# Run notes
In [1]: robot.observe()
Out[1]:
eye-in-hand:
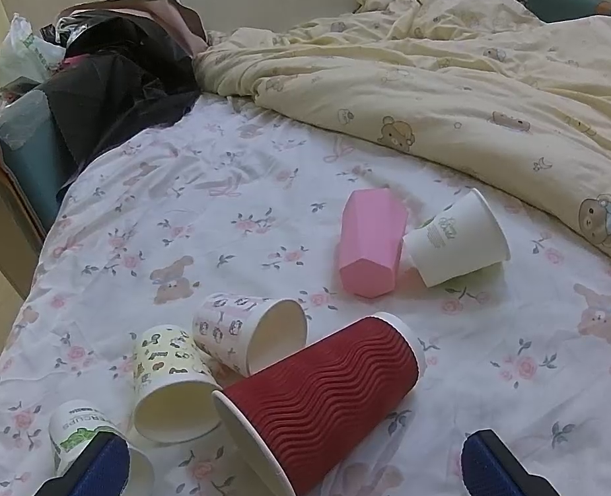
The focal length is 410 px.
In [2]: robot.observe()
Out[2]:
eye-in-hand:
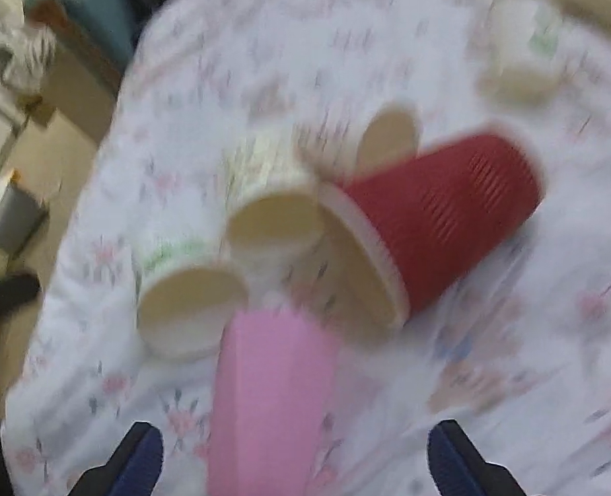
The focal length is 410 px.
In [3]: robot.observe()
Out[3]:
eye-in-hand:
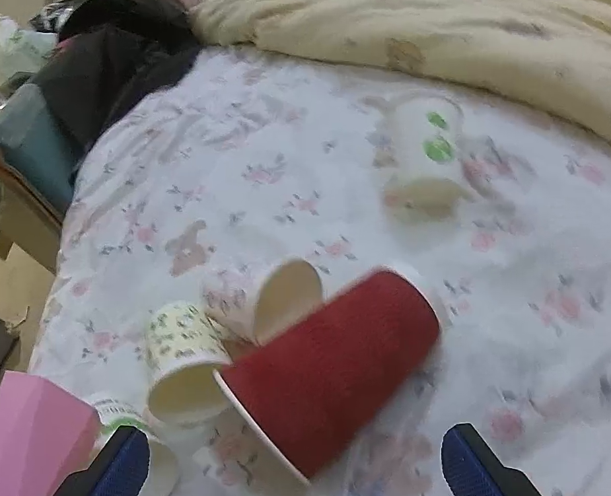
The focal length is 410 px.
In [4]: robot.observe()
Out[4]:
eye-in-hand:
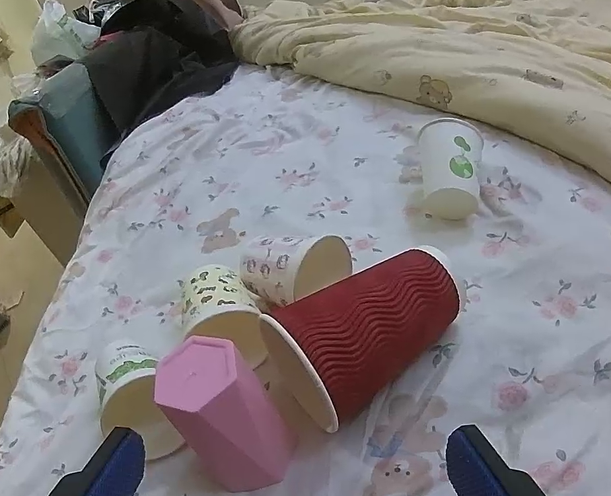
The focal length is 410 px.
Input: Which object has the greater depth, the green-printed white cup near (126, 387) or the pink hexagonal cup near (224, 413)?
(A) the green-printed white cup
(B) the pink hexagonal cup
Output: A
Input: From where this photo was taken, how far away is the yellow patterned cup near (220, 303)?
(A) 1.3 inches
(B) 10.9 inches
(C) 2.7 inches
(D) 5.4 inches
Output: B
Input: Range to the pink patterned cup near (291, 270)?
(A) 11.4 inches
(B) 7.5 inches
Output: A
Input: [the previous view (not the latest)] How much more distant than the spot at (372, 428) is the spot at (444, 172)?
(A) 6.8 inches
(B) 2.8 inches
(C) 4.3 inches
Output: B
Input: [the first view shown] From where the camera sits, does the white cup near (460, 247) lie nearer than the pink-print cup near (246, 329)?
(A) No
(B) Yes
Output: A
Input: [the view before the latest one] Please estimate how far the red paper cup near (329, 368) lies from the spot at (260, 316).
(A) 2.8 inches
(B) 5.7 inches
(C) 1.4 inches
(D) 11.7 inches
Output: A
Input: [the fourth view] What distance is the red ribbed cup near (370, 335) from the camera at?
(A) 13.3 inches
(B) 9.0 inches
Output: B
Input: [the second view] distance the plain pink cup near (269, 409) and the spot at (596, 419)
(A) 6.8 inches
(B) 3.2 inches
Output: A
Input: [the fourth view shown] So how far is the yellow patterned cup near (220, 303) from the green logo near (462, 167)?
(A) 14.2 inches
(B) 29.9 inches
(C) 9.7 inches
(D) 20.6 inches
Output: C
